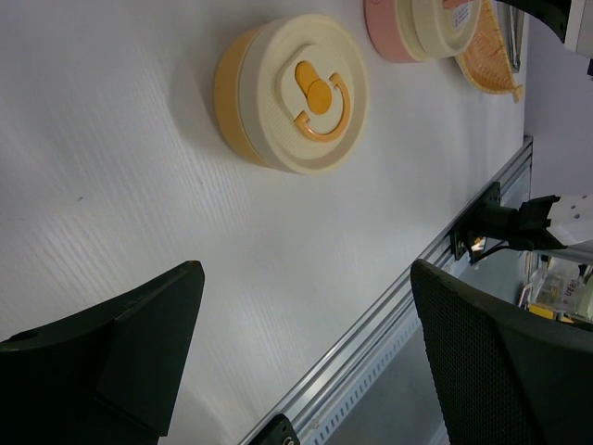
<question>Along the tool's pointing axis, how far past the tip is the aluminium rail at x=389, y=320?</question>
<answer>About 16.1 cm along the axis.</answer>
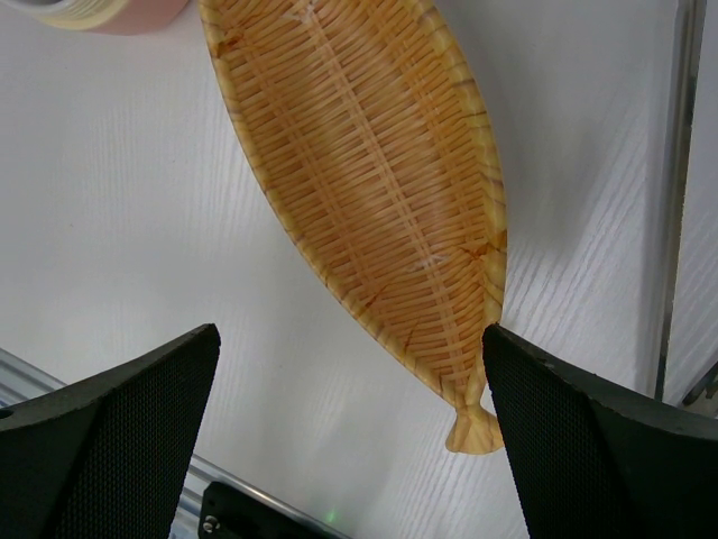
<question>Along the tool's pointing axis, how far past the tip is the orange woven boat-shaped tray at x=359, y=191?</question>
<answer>About 9.2 cm along the axis.</answer>
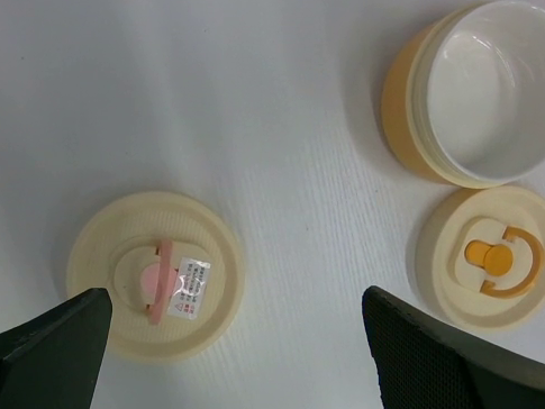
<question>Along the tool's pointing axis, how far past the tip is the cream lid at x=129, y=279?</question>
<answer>About 8.0 cm along the axis.</answer>
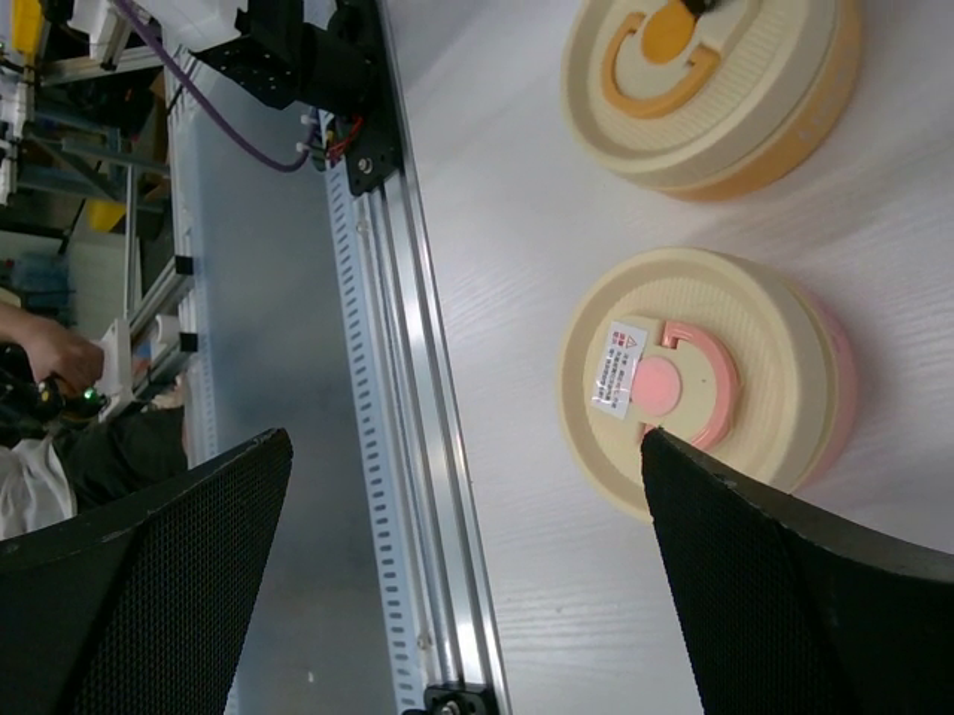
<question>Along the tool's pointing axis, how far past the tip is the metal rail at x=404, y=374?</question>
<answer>About 22.0 cm along the axis.</answer>
